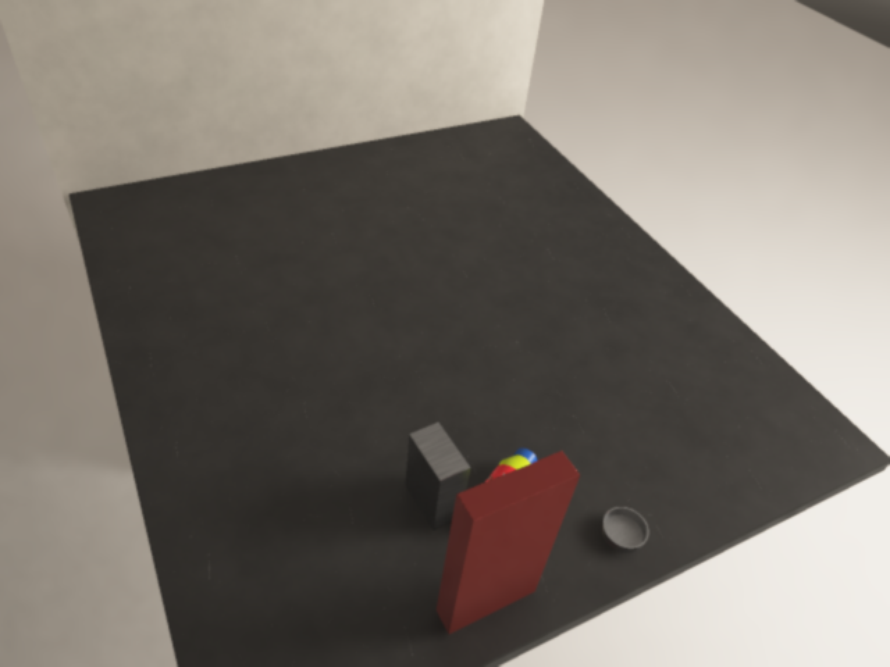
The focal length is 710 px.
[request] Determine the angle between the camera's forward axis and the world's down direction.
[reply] 45°.
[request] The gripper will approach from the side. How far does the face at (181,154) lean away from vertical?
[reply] 0°.
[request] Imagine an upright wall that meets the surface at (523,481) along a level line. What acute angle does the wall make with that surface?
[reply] 90°.
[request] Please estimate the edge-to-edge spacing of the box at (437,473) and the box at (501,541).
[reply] 0.089 m.
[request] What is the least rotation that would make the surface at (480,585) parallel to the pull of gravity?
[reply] 0°.
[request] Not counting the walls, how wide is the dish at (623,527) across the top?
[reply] 0.053 m.
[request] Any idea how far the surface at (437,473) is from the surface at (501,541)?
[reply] 0.145 m.
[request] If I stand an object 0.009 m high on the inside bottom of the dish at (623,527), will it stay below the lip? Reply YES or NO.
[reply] YES.
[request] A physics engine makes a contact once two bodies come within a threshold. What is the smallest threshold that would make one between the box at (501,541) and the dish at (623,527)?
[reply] 0.113 m.
